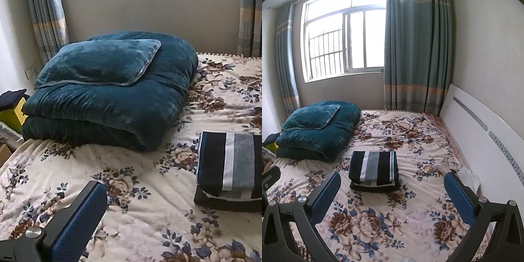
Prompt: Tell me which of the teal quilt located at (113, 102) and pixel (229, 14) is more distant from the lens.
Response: pixel (229, 14)

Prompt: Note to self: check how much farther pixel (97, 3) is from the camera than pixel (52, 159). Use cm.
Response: 73.0 cm

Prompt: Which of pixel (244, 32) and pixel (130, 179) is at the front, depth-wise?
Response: pixel (130, 179)

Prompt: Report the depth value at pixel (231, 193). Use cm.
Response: 62.6 cm

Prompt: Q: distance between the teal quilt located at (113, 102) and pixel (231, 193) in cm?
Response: 53.0 cm

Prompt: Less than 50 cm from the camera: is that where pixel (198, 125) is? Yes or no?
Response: no

